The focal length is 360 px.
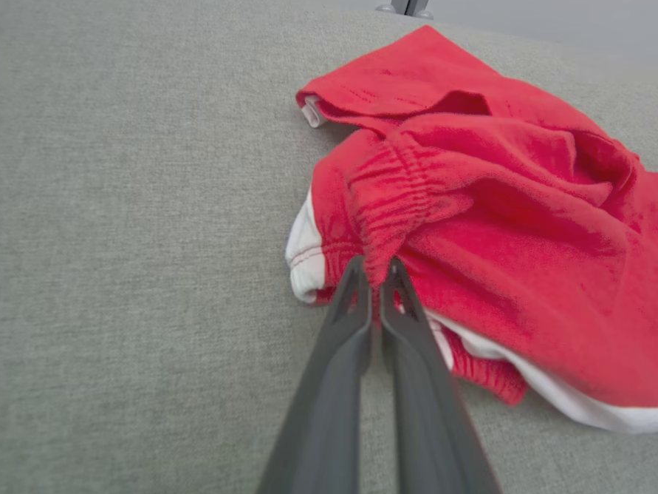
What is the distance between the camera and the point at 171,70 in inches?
9.09

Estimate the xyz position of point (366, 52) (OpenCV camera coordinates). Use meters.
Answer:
(0.029, -0.150, 0.273)

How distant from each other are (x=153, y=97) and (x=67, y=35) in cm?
8.5

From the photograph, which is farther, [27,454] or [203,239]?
[203,239]

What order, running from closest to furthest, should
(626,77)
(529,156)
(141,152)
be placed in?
(529,156), (141,152), (626,77)

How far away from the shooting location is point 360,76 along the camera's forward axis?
196 mm

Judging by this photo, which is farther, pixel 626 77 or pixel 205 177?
pixel 626 77

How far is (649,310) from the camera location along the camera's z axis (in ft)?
0.498

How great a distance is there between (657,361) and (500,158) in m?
0.123

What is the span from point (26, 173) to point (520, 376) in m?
0.237

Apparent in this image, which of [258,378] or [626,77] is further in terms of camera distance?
[626,77]

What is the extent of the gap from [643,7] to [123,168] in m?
0.901

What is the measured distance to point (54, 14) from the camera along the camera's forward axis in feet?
0.830

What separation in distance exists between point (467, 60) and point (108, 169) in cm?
19.7

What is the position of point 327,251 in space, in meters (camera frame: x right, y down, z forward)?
(0.000, 0.001, 0.140)

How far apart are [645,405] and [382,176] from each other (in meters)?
0.143

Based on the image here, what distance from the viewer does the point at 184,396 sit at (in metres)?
0.142

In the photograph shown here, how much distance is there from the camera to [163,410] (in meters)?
0.139

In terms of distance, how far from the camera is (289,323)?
0.158 metres

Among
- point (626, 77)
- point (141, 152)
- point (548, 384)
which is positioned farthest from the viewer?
point (626, 77)

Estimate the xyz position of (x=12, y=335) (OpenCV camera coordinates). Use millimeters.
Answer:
(-116, 32, 147)

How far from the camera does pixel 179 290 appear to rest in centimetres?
16.0

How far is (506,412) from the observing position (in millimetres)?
151
